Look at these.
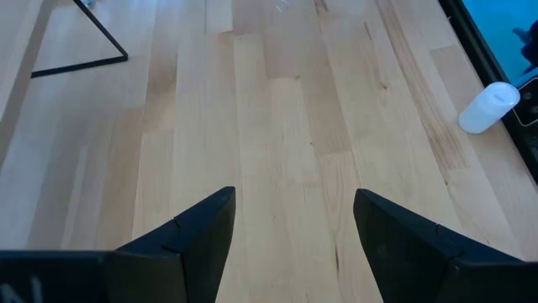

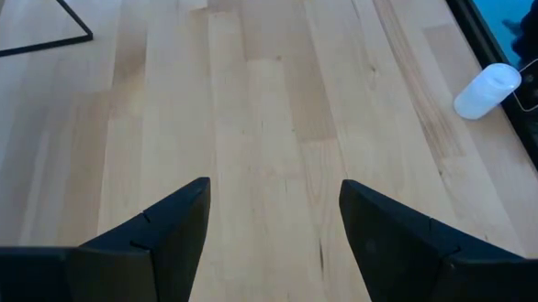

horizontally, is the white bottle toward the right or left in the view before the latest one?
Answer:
Right.
